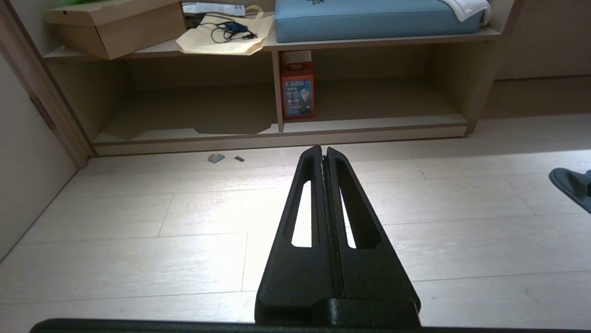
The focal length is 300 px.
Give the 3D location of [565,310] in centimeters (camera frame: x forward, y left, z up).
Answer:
(72.4, -65.3, -34.7)

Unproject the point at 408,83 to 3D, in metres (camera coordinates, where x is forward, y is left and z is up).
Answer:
(1.523, -0.569, 0.431)

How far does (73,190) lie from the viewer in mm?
1127

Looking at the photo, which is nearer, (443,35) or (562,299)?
(562,299)

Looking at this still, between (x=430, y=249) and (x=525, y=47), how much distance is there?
138.4 cm

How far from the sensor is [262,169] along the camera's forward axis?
1177mm

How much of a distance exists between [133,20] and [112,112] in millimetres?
575

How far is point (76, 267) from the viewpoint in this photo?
873 mm

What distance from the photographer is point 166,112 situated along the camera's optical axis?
1.404 metres

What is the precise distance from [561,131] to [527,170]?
37.5 centimetres

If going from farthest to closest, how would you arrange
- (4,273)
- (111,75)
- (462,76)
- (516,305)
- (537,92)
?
(537,92) → (111,75) → (462,76) → (4,273) → (516,305)

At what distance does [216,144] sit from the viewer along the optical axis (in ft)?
4.132

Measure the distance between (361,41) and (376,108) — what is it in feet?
1.274

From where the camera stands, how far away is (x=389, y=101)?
4.588 feet

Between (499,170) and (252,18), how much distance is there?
3.827ft

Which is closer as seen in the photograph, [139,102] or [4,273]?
[4,273]

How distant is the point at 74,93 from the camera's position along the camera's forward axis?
1.163 metres

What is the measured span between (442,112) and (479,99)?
0.514 feet

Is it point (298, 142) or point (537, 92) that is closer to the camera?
point (298, 142)

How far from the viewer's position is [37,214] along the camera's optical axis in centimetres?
103.3

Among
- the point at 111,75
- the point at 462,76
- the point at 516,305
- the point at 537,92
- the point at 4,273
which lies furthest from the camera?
the point at 537,92

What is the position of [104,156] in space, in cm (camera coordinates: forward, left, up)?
(128.7, 83.1, 5.2)

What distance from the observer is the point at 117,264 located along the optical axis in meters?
0.872
